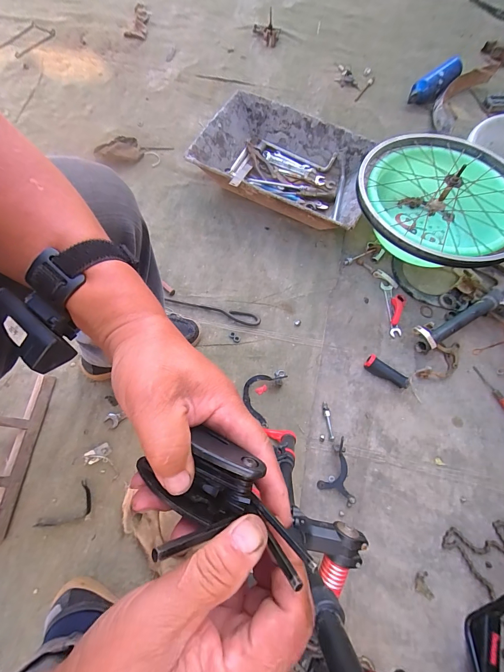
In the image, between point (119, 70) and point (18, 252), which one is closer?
point (18, 252)

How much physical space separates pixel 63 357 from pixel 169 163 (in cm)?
90.7

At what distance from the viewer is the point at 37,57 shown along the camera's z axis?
3.537 ft

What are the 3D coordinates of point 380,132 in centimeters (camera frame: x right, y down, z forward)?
(40.2, -63.7, 96.8)

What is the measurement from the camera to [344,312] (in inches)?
30.97

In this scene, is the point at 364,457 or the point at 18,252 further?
the point at 364,457

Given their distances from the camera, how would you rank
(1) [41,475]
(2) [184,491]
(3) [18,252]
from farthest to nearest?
(1) [41,475], (3) [18,252], (2) [184,491]

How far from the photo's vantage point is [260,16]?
1.148 metres

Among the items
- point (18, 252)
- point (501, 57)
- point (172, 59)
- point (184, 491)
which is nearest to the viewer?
point (184, 491)

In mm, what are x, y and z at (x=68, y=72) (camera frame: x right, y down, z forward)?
(-640, -919, 1079)

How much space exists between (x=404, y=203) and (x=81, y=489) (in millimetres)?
1045

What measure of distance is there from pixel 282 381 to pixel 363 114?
900mm

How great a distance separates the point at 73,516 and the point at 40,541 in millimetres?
69

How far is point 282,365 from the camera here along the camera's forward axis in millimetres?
729

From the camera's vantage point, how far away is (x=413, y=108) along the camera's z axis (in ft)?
3.137

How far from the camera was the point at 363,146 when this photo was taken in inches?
32.74

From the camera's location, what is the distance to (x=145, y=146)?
3.190ft

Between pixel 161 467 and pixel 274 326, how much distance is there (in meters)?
0.617

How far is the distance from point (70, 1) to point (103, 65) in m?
0.418

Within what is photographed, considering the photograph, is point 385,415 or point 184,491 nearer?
point 184,491

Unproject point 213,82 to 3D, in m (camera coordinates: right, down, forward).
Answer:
(-0.135, -0.885, 1.081)

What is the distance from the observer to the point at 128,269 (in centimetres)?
24.1

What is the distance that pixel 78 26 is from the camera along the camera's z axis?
45.93 inches
